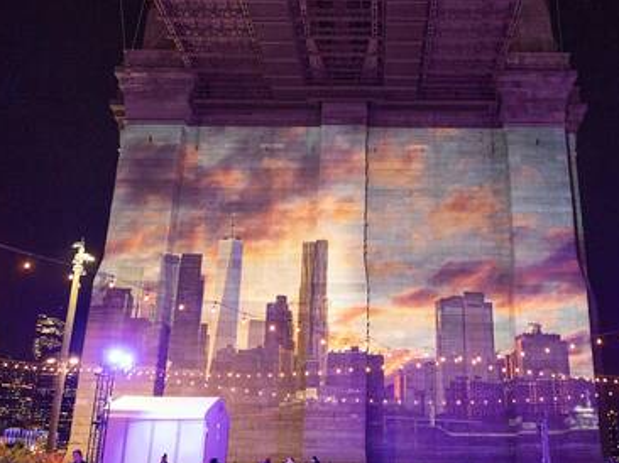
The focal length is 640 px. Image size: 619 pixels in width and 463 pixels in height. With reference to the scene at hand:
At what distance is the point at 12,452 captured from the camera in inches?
718

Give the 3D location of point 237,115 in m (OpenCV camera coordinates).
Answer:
(-3.63, -6.01, 33.81)

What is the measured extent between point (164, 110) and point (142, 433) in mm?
15969

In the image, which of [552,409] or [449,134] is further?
[449,134]

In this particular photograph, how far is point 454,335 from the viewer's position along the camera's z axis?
2916cm

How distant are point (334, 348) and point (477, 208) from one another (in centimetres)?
981

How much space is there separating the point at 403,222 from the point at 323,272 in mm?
4772

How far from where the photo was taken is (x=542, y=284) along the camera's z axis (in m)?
28.7

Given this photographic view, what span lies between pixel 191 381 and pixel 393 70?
1771 centimetres

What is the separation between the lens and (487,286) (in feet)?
97.1

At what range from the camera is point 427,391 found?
2864 centimetres

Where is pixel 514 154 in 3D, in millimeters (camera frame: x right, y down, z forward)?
(10172, -3805, 30905)

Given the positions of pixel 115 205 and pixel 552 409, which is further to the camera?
pixel 115 205

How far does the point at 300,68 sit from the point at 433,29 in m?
6.85

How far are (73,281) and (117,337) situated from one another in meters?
7.48

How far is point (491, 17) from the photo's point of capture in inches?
1135

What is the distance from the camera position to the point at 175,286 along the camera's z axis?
30873 millimetres

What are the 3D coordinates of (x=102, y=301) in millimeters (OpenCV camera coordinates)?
(-9331, 3191, 30420)

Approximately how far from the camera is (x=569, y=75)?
31.3 metres

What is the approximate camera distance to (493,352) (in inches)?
1129
